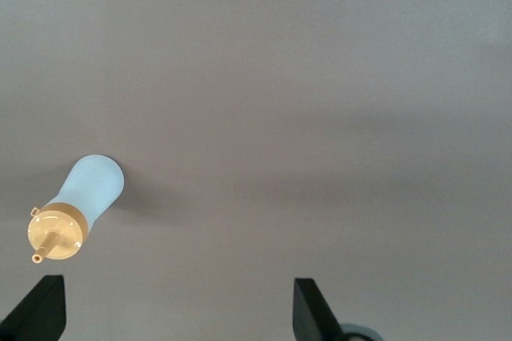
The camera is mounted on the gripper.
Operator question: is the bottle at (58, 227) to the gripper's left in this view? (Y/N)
Y

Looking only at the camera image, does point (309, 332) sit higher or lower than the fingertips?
lower

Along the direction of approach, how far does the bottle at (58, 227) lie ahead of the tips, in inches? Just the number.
7.9

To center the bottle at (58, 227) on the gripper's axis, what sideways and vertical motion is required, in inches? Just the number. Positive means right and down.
-5.0, 1.7

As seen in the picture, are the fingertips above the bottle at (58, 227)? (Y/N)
N

